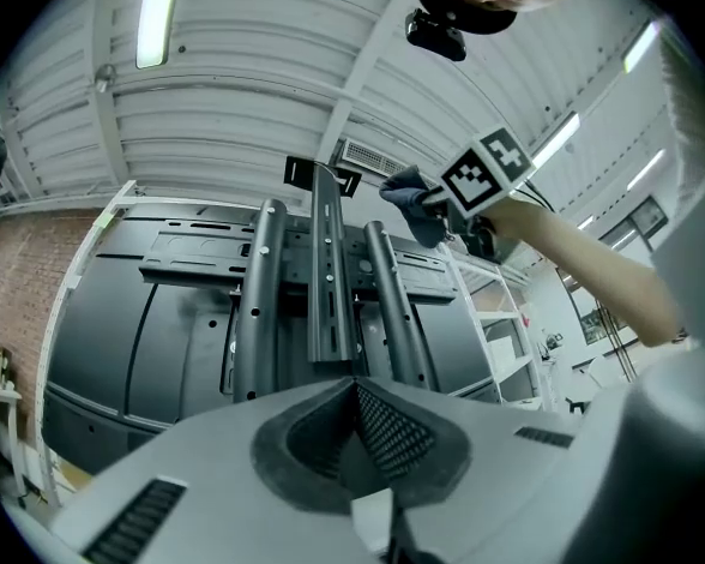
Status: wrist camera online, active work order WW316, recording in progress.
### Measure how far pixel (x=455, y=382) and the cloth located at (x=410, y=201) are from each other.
Roughly 43.1 cm.

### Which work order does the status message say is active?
The active work order is WW316.

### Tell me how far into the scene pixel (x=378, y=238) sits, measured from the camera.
Roughly 36.1 cm.

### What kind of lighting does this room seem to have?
The room is lit by bright, long tube-style lights on the ceiling.

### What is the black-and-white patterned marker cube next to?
The marker cube is next to a dark blue-grey cloth, near the person's outstretched arm.

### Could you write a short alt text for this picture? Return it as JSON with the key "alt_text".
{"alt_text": "Wide-angle view from a gripper looking up at a dark metal mounting frame in a workshop, with a person's arm reaching in from the right"}

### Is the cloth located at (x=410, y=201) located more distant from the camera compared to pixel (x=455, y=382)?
No.

